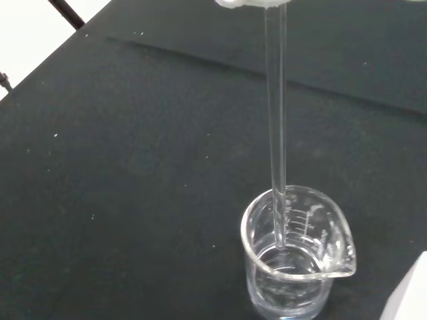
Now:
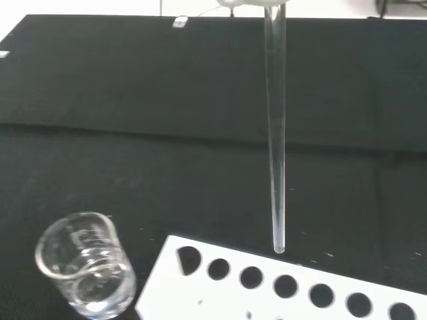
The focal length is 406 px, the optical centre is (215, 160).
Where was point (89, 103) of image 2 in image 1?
[261, 47]
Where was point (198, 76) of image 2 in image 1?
[401, 34]
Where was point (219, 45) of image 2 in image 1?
out of view
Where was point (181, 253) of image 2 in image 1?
out of view
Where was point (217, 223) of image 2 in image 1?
out of view
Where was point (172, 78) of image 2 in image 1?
[366, 32]
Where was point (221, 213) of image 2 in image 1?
out of view
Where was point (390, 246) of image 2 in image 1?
out of view
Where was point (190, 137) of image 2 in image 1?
[392, 111]
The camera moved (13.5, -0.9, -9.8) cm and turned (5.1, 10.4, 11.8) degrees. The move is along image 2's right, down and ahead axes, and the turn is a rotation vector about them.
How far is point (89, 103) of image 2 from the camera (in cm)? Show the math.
Same point in image 1: (261, 47)
Lens distortion: small
Corrected for the turn = (261, 47) rotated by (-5.1, -10.4, -11.8) degrees = (167, 86)
Shift in x = 167 − 89 = 78 px
Pixels from centre = 167 − 215 = -48 px
Depth = (focal length × move right − pixels from centre × move ahead) ÷ shift = (406 × 13.5 − (-48) × (-9.8)) ÷ 78 = (5481 − 470.4) ÷ 78 = 5010.6 ÷ 78 = 64.2 cm
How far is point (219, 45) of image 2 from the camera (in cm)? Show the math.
Same point in image 1: out of view, so can't triangulate
Depth by eye ≈ 74.0 cm
